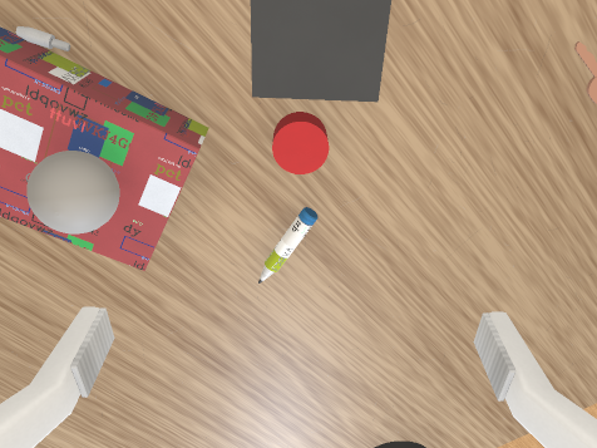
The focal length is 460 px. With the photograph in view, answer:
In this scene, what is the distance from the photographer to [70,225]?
0.917 feet

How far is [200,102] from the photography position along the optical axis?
33.4 centimetres

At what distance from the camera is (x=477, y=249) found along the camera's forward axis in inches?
15.98

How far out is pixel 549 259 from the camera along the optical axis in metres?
0.413

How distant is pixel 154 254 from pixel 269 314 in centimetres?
12.2

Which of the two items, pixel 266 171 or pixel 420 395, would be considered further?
pixel 420 395

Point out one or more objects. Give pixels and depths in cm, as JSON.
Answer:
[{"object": "plug", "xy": [42, 38], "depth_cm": 30.1}, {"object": "cylinder", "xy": [300, 143], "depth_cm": 32.9}, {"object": "box", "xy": [85, 118], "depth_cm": 29.7}, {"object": "tile", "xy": [319, 40], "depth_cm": 31.0}, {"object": "ball", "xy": [73, 192], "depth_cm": 27.1}, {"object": "marker", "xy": [289, 242], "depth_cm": 38.3}]

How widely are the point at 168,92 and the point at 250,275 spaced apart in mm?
174

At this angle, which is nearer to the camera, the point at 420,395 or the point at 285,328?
the point at 285,328

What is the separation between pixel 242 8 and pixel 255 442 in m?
0.480

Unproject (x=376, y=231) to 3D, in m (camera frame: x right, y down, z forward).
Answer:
(0.068, 0.007, 0.395)

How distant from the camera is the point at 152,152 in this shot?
309 mm

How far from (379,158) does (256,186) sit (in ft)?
0.329

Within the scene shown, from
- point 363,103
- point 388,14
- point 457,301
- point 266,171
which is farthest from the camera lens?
point 457,301

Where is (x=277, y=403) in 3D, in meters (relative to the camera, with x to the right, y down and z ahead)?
(-0.023, 0.203, 0.517)

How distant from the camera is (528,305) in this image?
443mm

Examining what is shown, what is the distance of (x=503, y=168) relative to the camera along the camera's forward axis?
1.195 feet

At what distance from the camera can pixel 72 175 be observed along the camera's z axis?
272mm
